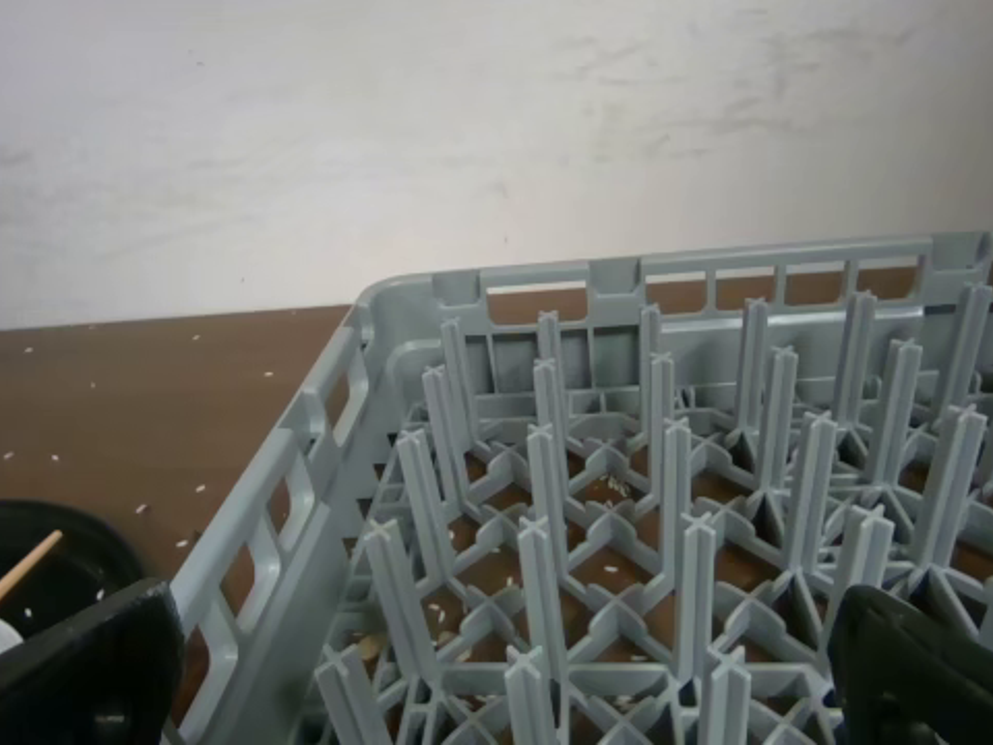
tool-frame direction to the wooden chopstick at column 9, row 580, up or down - Down.
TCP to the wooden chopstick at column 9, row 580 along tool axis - 19.1 cm.
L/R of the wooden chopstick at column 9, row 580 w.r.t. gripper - Left.
